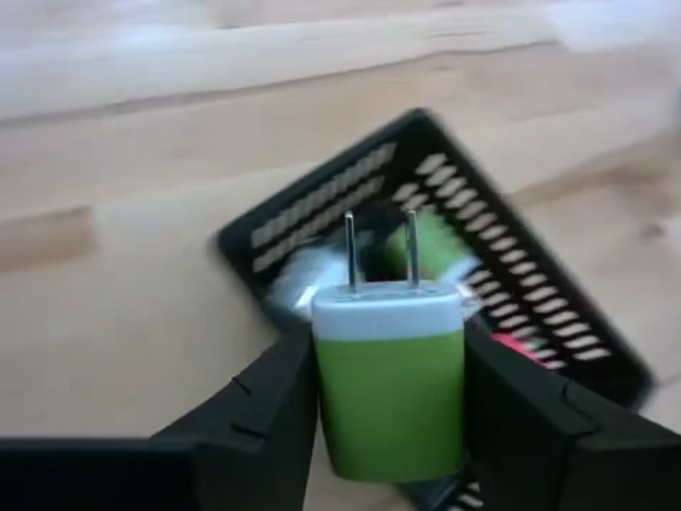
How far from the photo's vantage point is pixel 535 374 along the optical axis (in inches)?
3.01

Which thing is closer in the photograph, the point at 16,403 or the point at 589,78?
the point at 16,403

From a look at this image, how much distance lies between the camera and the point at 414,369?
84 millimetres

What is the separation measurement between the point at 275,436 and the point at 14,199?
0.636 feet

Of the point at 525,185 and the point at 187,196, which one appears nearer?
the point at 187,196

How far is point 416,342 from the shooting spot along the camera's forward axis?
0.084 meters

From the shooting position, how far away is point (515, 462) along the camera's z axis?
0.072 metres

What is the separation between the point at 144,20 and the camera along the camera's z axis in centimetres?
24.0

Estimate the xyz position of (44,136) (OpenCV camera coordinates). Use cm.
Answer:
(-13.4, -5.4, 20.8)

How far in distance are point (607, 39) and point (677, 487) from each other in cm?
38.8

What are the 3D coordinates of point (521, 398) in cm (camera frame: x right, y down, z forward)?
(2.8, 2.2, 7.0)

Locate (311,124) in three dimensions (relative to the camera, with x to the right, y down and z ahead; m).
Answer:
(-0.016, -0.070, 0.247)

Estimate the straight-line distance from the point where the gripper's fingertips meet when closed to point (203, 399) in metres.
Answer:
0.114

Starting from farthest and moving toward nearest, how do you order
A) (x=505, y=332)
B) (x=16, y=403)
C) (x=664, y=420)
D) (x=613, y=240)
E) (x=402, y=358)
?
(x=613, y=240) → (x=664, y=420) → (x=505, y=332) → (x=16, y=403) → (x=402, y=358)

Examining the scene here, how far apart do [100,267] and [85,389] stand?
0.165ft

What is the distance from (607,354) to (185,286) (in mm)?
184

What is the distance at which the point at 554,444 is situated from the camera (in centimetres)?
6.1

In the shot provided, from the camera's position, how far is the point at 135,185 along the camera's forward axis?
0.212 m

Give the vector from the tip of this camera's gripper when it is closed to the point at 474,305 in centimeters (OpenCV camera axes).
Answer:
(4.9, 0.3, 9.7)

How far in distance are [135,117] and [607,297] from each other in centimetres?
27.3

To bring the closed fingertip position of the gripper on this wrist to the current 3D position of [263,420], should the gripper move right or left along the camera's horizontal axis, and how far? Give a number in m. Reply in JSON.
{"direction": "left", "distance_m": 0.022}

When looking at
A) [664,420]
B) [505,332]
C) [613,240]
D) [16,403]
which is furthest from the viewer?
[613,240]

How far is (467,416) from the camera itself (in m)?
0.091

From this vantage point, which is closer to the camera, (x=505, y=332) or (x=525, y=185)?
(x=505, y=332)

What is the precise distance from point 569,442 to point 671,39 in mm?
430

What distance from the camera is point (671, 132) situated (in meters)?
0.325

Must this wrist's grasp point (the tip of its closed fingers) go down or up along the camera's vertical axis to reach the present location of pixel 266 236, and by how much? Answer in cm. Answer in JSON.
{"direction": "up", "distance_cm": 2.7}
